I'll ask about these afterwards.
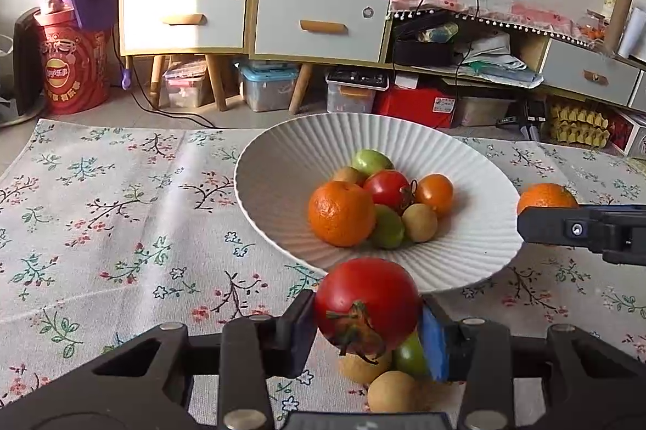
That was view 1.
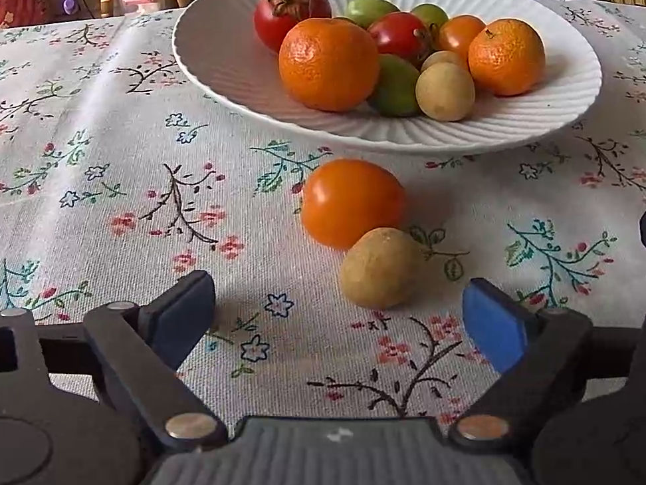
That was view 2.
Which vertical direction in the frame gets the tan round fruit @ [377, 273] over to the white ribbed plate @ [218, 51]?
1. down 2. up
2. up
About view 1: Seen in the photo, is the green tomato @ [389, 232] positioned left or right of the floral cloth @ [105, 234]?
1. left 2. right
2. right
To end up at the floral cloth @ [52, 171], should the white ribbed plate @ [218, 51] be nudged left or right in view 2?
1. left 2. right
1. left
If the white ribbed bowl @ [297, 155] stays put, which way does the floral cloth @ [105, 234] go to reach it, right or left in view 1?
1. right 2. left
1. right
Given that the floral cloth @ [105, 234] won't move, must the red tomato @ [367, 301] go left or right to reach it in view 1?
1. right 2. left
2. left
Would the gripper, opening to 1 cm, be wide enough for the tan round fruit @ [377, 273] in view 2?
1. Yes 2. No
2. No
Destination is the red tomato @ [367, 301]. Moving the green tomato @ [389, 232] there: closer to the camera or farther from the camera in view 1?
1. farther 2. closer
2. closer
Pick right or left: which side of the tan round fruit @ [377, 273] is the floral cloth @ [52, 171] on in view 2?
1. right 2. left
2. left
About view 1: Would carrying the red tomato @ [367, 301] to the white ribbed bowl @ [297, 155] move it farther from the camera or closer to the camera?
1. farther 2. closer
1. farther
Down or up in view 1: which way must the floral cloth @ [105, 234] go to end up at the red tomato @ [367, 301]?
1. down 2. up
1. down
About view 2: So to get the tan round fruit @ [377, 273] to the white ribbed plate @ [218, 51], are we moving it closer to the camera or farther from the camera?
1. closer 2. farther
2. farther
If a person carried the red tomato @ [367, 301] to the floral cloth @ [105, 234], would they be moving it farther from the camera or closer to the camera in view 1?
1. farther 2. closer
1. farther
